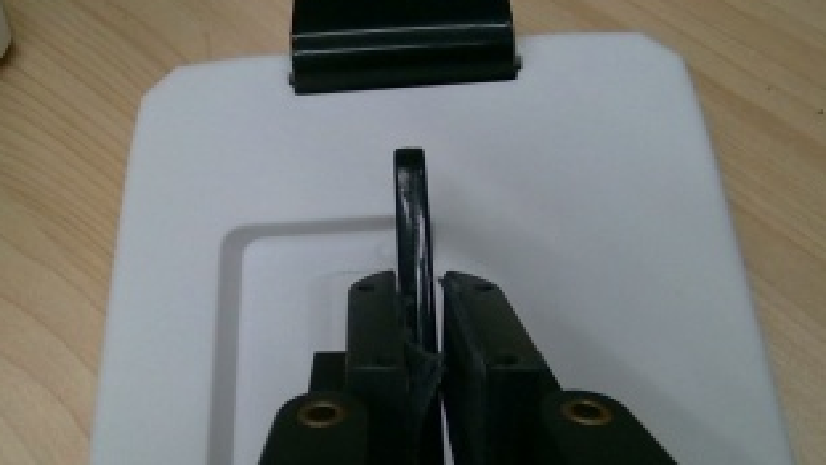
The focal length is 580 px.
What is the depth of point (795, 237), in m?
0.175
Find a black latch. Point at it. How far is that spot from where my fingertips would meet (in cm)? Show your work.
Where the fingertips would meet: pixel (419, 312), depth ≈ 11.2 cm
Black latch: pixel (415, 30), depth ≈ 17.1 cm
Forward = object depth − fingertip depth = 17.1 − 11.2 = 5.9 cm
Right of the fingertips ≈ 0.4 cm
Down from the fingertips ≈ -8.0 cm
Straight-line distance = √(forward² + right² + down²) = √(5.9² + 0.4² + (-8.0)²) = 9.9 cm
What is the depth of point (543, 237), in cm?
15.9
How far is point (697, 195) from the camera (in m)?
0.158
